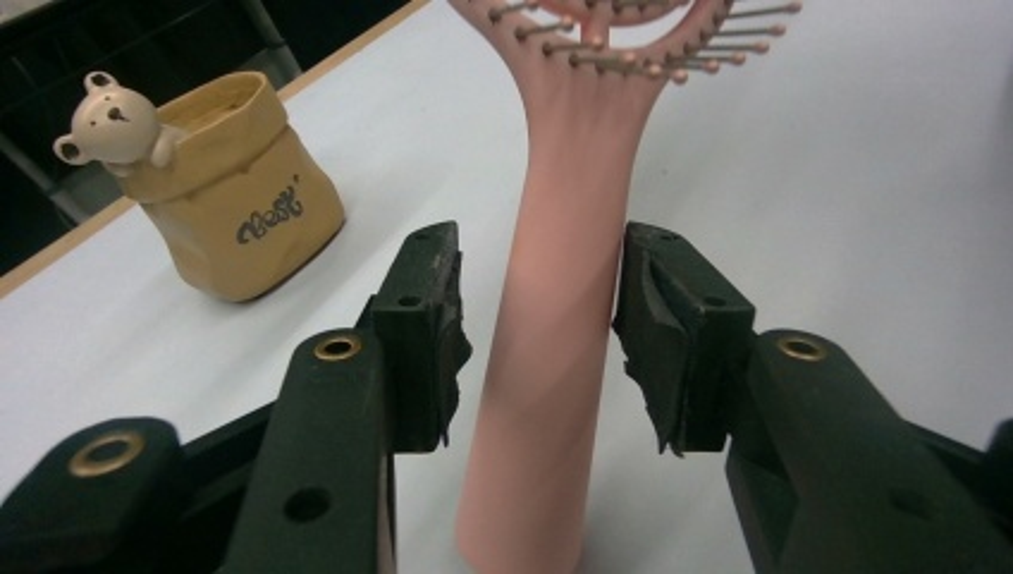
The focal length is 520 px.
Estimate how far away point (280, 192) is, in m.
0.233
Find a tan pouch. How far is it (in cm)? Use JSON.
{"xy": [240, 204], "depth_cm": 22.1}
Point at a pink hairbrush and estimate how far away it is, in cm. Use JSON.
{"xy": [593, 82], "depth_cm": 9.1}
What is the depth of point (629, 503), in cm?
13.8
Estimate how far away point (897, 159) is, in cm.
19.9
